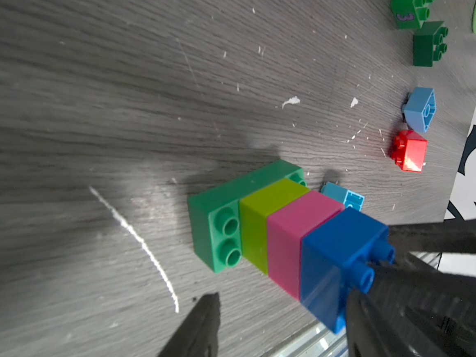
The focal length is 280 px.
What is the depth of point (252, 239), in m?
0.126
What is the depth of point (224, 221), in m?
0.120
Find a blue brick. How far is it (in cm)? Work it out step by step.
Location: (347, 244)
Edge pixels: (305, 306), (371, 218)
Size in the image = √((371 - 305)² + (306 - 218)²) = 110 px
Real size ≈ 4.1 cm
Distance from the camera = focal length · real size / size in the image = 280 · 4.1 / 110 = 10.4 cm
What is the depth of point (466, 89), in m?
0.495
